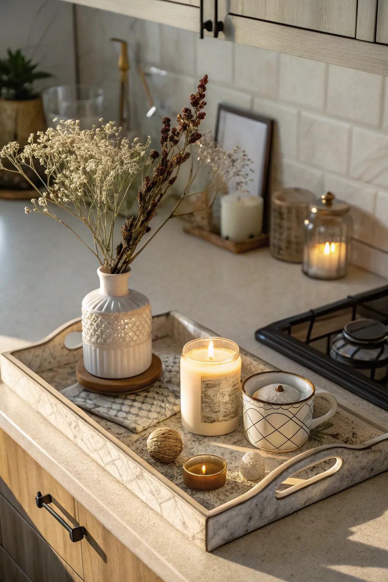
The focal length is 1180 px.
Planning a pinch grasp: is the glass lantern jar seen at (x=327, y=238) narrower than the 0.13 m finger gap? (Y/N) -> Y
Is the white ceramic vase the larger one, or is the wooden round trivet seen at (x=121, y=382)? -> white ceramic vase
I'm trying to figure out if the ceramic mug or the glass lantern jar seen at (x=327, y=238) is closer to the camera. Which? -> ceramic mug
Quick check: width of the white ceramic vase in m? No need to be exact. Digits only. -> 0.1
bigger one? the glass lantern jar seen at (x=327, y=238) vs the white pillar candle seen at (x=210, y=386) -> glass lantern jar
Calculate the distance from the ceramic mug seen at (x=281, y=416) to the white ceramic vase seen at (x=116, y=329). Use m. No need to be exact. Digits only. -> 0.3
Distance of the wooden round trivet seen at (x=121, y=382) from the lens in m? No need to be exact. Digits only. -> 1.6
